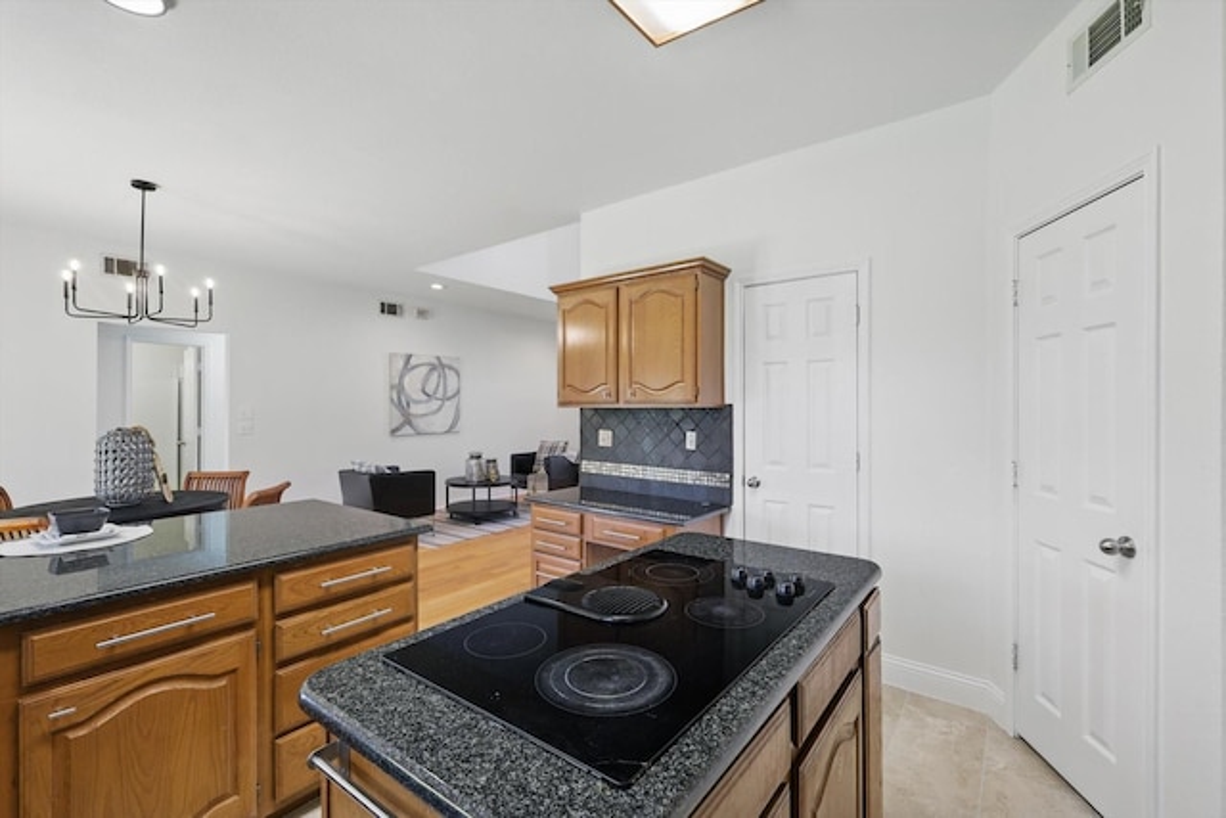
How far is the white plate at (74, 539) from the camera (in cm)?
174.7
